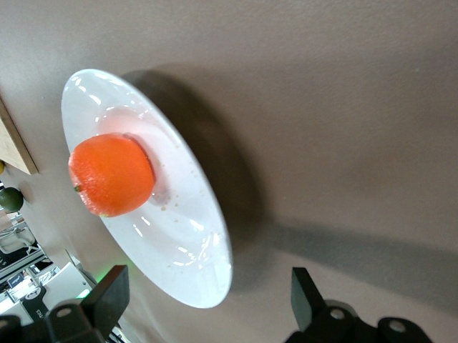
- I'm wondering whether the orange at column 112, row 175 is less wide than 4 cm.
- no
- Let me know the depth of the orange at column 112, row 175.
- 21.0 cm
